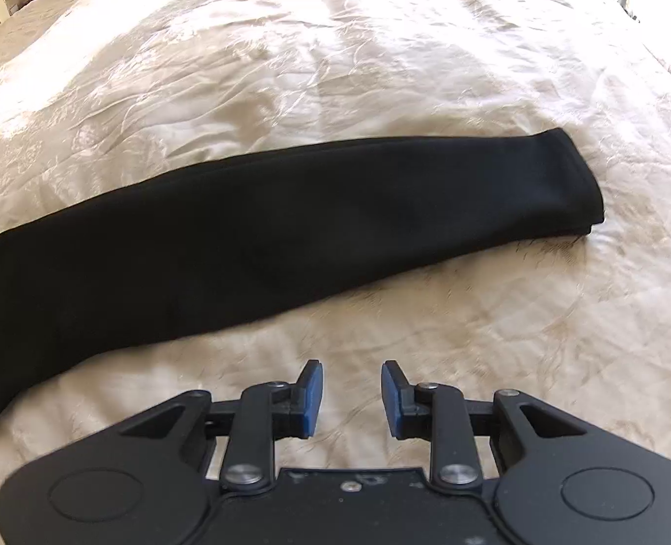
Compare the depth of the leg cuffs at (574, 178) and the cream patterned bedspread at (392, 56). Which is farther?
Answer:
The cream patterned bedspread
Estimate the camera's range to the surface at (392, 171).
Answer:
25.1 cm
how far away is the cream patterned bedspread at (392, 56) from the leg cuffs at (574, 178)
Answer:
21.5 cm
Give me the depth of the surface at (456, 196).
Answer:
24.1 cm
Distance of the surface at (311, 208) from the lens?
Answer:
24.8 cm
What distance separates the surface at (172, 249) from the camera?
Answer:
24.9 cm
